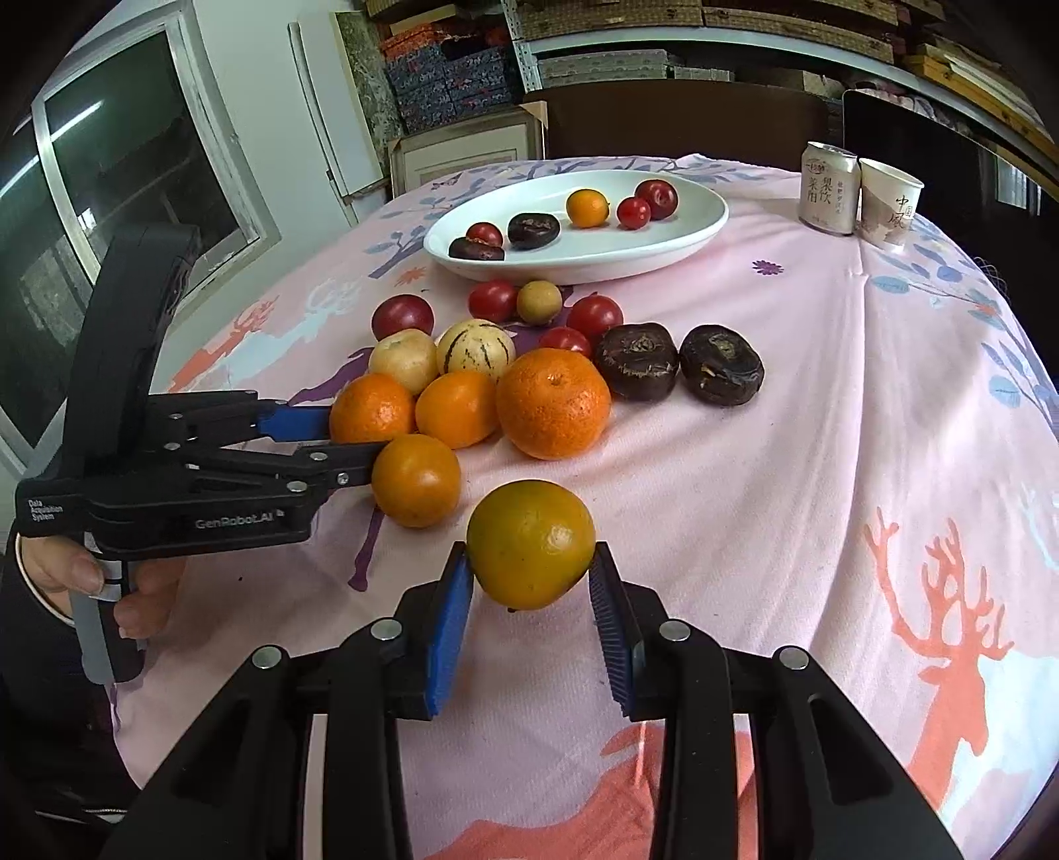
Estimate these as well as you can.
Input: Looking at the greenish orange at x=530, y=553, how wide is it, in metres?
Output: About 0.037 m
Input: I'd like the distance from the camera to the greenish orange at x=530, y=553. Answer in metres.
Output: About 0.104 m
